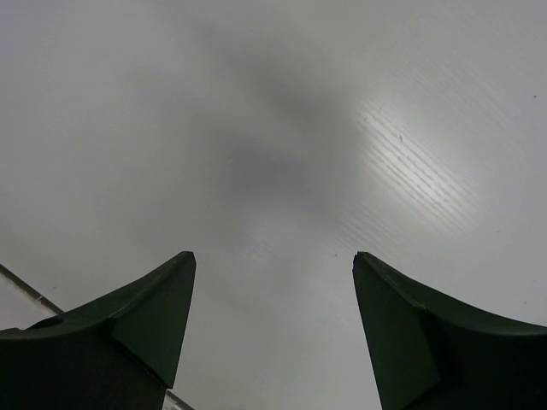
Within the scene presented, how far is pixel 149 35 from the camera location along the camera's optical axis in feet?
0.861

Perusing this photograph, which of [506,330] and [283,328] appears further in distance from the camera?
[283,328]

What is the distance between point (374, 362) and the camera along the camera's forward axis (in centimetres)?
11.9

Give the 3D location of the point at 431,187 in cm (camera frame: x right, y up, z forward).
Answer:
(11.9, 1.7, 26.3)

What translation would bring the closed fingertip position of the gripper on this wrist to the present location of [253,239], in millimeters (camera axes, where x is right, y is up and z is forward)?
(-20, -5, 147)

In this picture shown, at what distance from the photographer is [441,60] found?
23.8 centimetres

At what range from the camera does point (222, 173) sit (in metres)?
0.284

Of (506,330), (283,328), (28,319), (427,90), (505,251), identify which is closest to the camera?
(506,330)

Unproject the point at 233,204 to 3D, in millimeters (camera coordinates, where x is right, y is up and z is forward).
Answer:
(-40, 4, 290)

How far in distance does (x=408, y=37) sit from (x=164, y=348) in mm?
248

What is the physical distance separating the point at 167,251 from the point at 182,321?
0.197 meters

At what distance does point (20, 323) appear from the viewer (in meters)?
0.355

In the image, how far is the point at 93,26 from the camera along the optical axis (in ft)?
0.876

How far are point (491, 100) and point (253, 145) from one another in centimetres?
18.0

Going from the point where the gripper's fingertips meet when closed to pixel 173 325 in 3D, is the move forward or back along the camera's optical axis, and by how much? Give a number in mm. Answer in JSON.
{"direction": "back", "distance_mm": 32}

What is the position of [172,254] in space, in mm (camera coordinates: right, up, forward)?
(-100, -42, 312)

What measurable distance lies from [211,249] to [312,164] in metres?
0.119

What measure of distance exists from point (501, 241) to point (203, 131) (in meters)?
0.256

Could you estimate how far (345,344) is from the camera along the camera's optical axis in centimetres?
31.1

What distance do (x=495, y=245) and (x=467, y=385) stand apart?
0.246 metres

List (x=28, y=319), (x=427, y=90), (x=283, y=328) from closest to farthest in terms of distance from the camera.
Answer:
(x=427, y=90) → (x=283, y=328) → (x=28, y=319)

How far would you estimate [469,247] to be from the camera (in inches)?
10.65

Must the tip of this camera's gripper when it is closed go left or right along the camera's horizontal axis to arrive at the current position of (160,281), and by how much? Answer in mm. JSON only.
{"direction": "left", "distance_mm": 35}

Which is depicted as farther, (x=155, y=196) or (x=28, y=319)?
(x=28, y=319)

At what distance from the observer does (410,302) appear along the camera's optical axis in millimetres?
87

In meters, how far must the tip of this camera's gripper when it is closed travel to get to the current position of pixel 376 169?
0.150

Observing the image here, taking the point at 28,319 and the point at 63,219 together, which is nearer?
the point at 63,219
